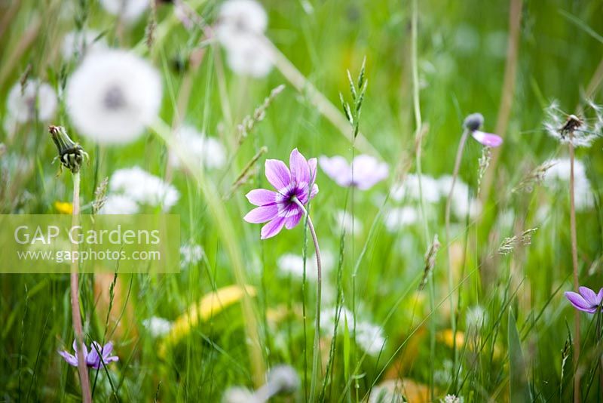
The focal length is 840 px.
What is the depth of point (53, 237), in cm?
47.0
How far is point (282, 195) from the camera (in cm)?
37.0
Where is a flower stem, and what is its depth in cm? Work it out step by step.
Position in the image: (449, 245)
Edges: (454, 381), (465, 130)
Size in the image = √((465 − 454)² + (381 − 130)²) = 251 px
True size ≈ 12.7 cm
Depth = focal length × true size / size in the image = 840 × 12.7 / 251 = 42.5 cm
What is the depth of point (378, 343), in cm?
49.0
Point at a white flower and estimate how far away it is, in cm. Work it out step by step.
Position in the image: (113, 96)
Edges: (74, 125), (152, 66)
Size in the image = √((152 − 74)² + (125 − 66)²) = 98 px
True size ≈ 4.8 cm
Depth = focal length × true size / size in the image = 840 × 4.8 / 98 = 41.1 cm
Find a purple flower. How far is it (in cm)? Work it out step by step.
Position in the image: (284, 194)
Edges: (261, 238), (305, 158)
Size in the image = √((305 − 261)² + (238 − 158)²) = 91 px
True size ≈ 4.0 cm
Depth = focal length × true size / size in the image = 840 × 4.0 / 91 = 36.9 cm
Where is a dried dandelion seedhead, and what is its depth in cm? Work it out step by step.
Position in the image: (67, 149)
Edges: (51, 125), (79, 170)
Size in the image = √((79 − 51)² + (170 − 125)²) = 53 px
True size ≈ 2.3 cm
Depth = focal length × true size / size in the image = 840 × 2.3 / 53 = 36.5 cm
